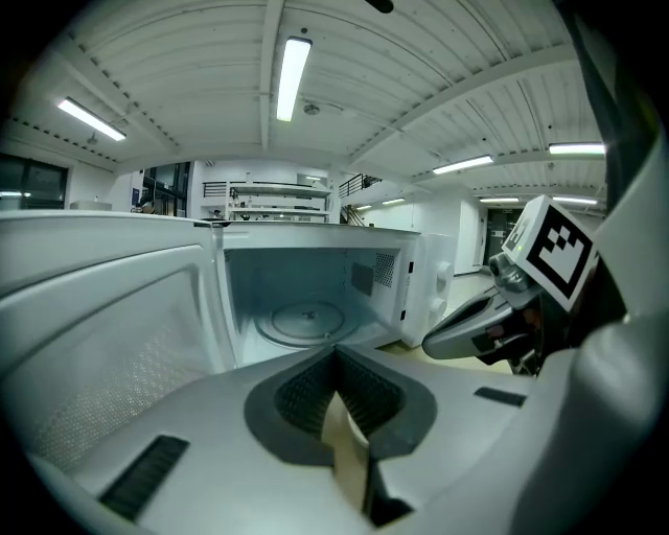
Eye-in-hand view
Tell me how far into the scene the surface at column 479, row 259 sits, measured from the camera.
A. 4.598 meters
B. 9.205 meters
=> A.
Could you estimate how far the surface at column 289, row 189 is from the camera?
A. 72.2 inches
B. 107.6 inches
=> B.
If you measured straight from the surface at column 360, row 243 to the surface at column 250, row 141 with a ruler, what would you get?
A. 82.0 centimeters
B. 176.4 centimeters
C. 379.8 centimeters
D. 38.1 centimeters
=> C.
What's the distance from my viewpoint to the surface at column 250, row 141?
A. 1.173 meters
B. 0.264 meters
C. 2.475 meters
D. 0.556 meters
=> C.
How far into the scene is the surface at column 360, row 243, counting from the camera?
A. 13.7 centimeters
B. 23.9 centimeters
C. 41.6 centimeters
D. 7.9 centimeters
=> B.
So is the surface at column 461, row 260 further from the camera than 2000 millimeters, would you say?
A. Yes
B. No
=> A.
